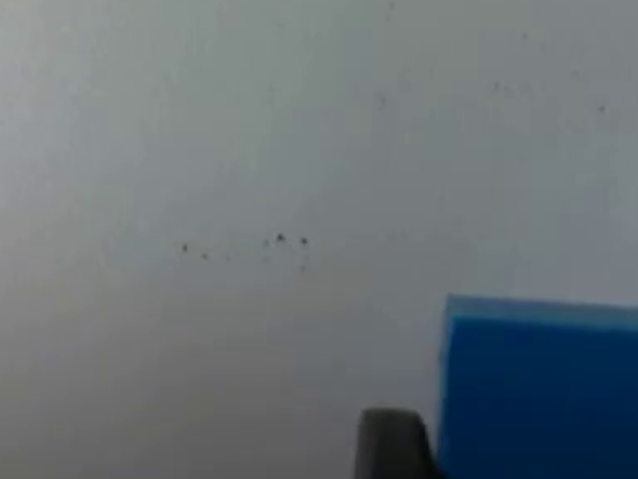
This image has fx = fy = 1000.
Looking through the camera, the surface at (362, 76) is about 15.7 cm away.
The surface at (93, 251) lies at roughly 16.2 cm from the camera.
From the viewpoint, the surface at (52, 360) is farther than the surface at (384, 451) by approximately 5.9 cm.
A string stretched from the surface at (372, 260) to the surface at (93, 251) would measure 4.5 cm.
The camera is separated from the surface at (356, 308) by 15.5 cm.
